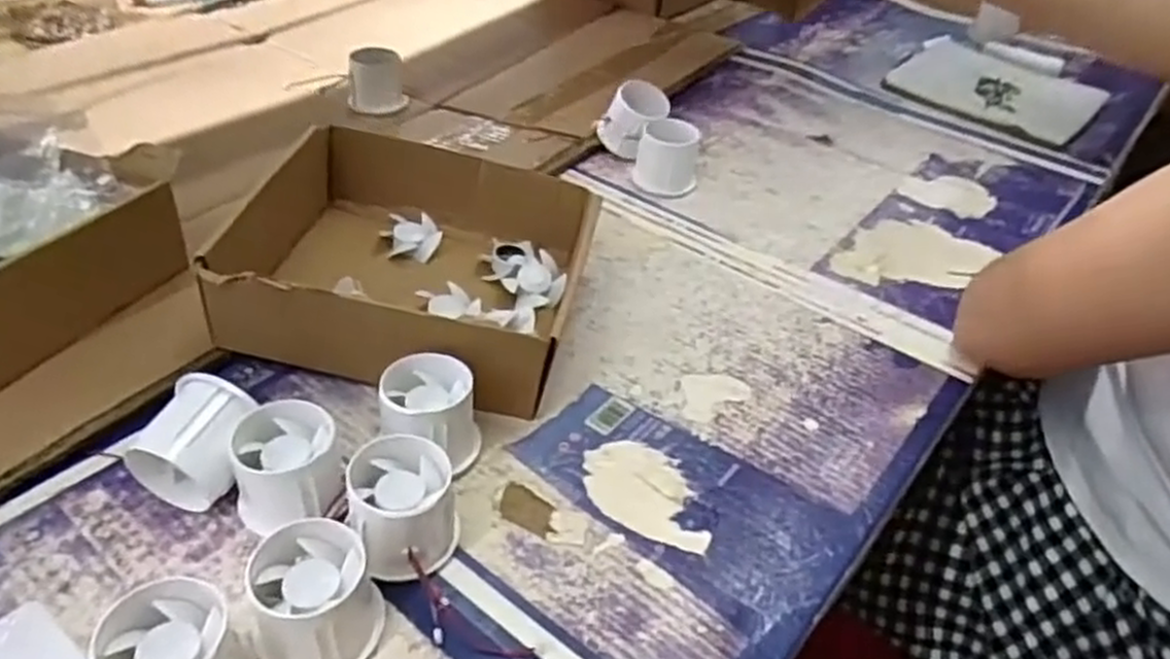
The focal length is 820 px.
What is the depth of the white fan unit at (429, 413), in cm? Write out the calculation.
Edge pixels: (454, 357), (454, 476)
True size ≈ 6.8 cm
Size in the image = 476 - 357 = 119 px
Depth = focal length · true size / size in the image = 820 · 6.8 / 119 = 46.9 cm
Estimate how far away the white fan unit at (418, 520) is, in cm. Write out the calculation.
Edge pixels: (402, 434), (402, 581)
True size ≈ 7.4 cm
Size in the image = 581 - 434 = 147 px
Depth = focal length · true size / size in the image = 820 · 7.4 / 147 = 41.3 cm
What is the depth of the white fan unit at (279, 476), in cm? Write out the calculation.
Edge pixels: (269, 402), (268, 535)
True size ≈ 6.9 cm
Size in the image = √((269 - 268)² + (535 - 402)²) = 133 px
Depth = focal length · true size / size in the image = 820 · 6.9 / 133 = 42.5 cm
